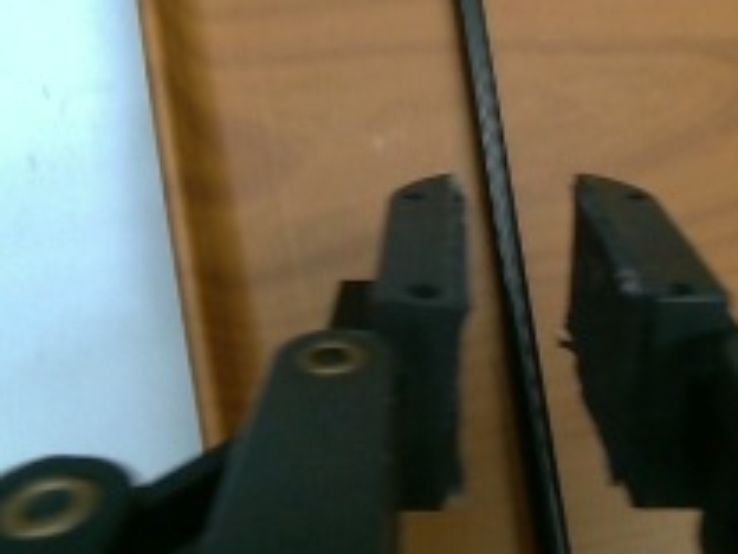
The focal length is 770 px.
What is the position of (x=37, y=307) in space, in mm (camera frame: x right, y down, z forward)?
(-52, 5, 130)

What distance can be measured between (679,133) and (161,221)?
3.72 inches

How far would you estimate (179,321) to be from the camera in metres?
0.13

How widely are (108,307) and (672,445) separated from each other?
0.09 metres

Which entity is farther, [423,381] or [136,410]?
[136,410]

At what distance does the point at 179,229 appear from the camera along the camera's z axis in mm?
120

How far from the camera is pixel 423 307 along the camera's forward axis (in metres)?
0.08

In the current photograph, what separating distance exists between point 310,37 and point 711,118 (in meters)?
0.08

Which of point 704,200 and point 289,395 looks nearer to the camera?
point 289,395

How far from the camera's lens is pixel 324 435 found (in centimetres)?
6.7

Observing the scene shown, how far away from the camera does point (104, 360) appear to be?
0.13 meters

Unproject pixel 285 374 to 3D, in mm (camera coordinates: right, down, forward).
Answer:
(-8, 9, 75)

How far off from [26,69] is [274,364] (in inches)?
3.67

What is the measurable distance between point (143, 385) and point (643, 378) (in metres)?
0.09

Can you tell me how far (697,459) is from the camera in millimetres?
69

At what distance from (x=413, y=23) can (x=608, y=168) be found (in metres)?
0.04

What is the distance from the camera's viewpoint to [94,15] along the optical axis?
0.477 feet

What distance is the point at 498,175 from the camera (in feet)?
0.43

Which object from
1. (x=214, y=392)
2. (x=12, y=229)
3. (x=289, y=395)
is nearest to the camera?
(x=289, y=395)

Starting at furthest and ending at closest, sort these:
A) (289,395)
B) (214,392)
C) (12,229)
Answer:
(12,229) > (214,392) > (289,395)

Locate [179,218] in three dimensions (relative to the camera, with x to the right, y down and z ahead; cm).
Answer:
(-2.8, -0.9, 12.1)

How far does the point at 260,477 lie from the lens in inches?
2.47

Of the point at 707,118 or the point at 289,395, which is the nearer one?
the point at 289,395
